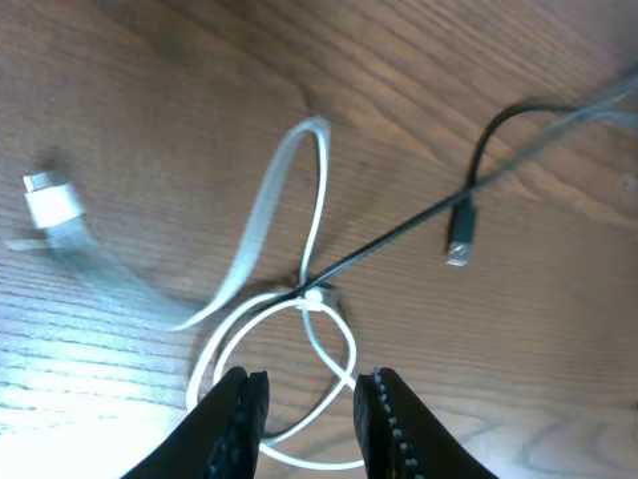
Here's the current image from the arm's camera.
Gripper needs to go left or right to reach the small plug @ (464, 213)?

right

Distance from the jaw tips to the small plug @ (464, 213) along the approach axis?

207 mm

